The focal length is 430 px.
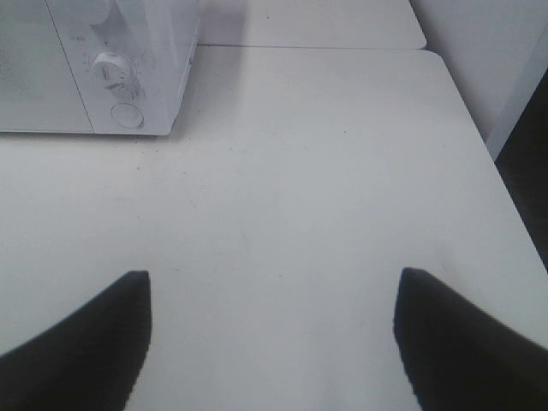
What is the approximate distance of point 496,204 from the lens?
0.48 meters

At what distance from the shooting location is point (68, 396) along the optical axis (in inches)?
2.86

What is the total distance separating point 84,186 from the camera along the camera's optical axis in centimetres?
48.9

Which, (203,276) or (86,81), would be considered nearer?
(203,276)

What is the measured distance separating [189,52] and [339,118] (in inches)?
9.35

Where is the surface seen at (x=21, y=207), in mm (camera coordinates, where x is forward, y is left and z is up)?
(466, 272, -20)

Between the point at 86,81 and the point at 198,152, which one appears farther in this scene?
the point at 198,152

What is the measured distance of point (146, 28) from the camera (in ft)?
1.39

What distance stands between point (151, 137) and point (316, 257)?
0.27 m

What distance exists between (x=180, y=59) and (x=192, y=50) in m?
0.09

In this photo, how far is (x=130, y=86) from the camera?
0.47 metres

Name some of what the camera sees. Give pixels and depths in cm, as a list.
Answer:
- microwave [95, 64]: 43.5 cm

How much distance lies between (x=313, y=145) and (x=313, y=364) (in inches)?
10.74

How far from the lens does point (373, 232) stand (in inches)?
17.72

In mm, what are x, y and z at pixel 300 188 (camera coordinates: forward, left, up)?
(491, -31, 0)

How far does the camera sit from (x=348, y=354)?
36.2cm

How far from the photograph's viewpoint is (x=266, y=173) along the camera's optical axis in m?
0.51

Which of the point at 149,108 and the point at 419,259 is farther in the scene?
the point at 149,108
